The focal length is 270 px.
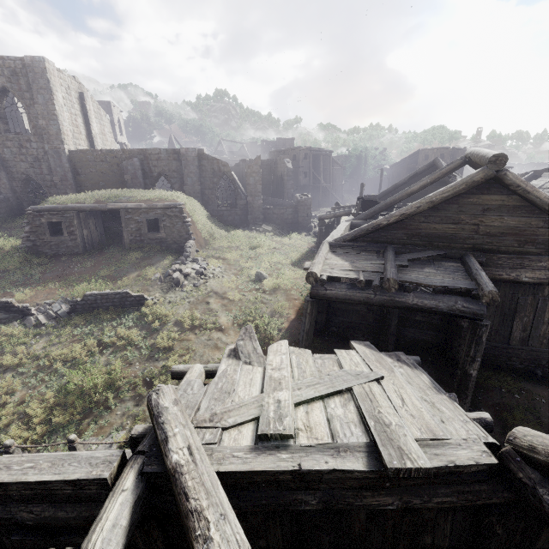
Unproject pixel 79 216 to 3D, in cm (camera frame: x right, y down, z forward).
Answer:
(-1145, -340, 1611)

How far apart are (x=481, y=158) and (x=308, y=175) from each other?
39.7m

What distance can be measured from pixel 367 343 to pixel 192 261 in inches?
457

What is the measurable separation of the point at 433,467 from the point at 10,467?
5.34m

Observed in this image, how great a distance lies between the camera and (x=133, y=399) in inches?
337

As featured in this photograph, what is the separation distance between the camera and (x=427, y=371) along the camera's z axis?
9.18 m

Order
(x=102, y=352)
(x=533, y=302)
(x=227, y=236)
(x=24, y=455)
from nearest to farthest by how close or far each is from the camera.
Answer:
(x=24, y=455) → (x=533, y=302) → (x=102, y=352) → (x=227, y=236)

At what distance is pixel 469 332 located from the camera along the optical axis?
23.8 ft

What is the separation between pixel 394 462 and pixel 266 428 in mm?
1587

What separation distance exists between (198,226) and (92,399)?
39.0 ft

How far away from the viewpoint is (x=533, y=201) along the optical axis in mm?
7500

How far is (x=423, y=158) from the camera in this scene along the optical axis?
48750 mm

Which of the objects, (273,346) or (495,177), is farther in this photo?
(495,177)

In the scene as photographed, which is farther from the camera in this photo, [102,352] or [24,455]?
[102,352]

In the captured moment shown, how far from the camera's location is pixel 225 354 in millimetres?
6328

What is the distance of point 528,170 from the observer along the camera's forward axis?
78312mm

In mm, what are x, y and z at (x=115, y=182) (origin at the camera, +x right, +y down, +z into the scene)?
(-13288, -7700, 22922)

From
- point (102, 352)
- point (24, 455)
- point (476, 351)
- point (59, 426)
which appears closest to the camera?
point (24, 455)

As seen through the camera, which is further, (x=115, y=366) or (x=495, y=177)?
(x=115, y=366)

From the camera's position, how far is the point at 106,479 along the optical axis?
3.28 m

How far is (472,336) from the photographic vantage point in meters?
7.19

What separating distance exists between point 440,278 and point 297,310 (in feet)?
19.5

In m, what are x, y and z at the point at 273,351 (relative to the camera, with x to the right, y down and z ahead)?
(-0.03, 1.74, 6.23)
